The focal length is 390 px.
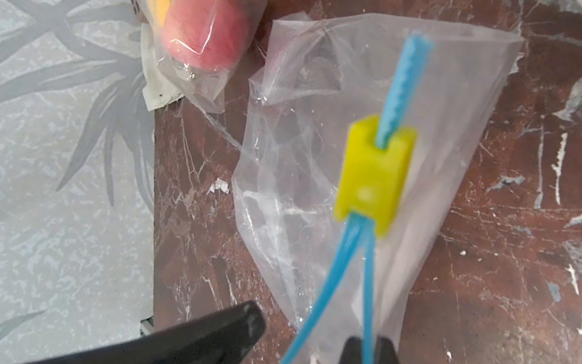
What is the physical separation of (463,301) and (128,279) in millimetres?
605

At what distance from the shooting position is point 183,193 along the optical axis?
55.1cm

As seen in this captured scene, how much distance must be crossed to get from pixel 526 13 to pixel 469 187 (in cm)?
9.2

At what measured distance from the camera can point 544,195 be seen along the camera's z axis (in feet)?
0.573

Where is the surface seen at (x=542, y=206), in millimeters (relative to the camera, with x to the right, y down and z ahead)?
(124, 12, 176)

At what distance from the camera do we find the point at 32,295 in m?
0.644

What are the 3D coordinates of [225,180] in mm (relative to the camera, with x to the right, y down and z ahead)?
(-67, -4, 453)

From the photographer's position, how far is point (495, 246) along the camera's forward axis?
199 mm

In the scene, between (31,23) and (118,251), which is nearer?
(31,23)

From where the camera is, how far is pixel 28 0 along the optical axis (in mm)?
577

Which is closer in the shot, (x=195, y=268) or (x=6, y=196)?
(x=195, y=268)

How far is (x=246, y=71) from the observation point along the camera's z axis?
1.327 feet

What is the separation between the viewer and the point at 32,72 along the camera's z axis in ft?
1.949

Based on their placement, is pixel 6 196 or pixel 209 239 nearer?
pixel 209 239

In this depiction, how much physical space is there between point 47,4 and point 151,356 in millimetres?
618

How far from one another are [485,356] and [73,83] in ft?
2.041

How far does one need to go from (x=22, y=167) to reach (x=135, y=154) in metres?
0.135

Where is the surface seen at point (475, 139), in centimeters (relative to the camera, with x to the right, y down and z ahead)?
(10.2, -2.1, 20.2)

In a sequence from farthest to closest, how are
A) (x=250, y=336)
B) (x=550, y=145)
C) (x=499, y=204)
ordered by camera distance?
(x=499, y=204)
(x=550, y=145)
(x=250, y=336)

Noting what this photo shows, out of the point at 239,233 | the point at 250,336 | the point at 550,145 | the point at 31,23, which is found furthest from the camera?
the point at 31,23

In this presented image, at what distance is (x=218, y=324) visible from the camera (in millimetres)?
126

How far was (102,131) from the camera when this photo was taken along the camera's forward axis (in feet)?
2.134

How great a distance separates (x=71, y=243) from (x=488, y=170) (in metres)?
0.625
